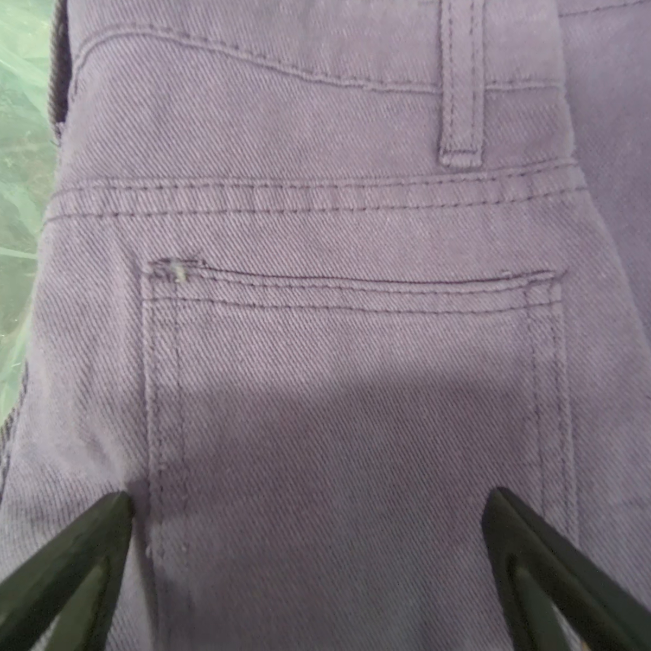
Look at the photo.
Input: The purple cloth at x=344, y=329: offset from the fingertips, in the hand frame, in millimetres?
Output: right: 11, then up: 35, then forward: 35
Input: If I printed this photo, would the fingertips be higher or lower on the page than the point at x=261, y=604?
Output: higher
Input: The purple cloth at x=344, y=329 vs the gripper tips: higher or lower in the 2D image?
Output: higher
